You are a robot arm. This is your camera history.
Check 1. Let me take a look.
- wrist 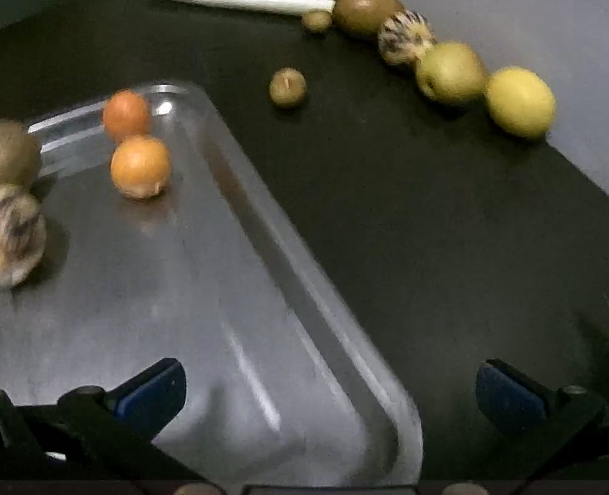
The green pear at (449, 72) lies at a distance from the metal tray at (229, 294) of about 23cm.
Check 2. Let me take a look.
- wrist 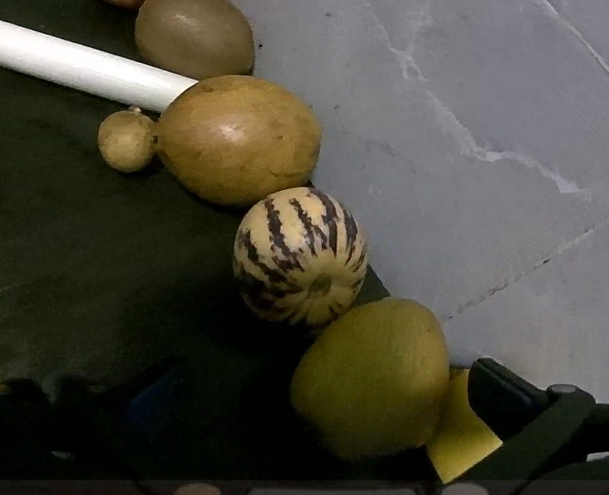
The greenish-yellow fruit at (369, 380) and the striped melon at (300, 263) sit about 4cm from each other.
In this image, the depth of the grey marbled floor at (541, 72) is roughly 13cm.
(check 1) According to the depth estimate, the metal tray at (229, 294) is 23cm from the camera.
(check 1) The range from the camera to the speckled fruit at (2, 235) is 18cm.
